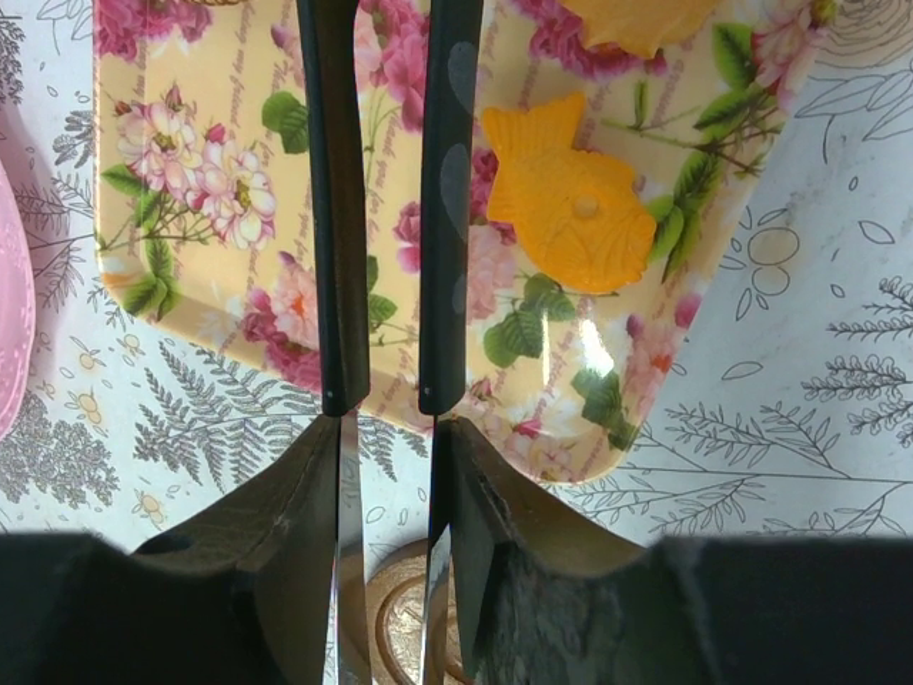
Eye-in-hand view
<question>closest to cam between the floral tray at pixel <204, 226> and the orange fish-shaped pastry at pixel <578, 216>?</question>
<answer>the orange fish-shaped pastry</answer>
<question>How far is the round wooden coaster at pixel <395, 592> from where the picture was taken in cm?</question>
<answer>approx. 26.3 centimetres</answer>
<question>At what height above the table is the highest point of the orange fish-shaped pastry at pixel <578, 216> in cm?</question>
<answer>approx. 2.3 centimetres</answer>
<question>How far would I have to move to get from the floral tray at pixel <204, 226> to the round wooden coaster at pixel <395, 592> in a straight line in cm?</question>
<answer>approx. 17.0 centimetres</answer>
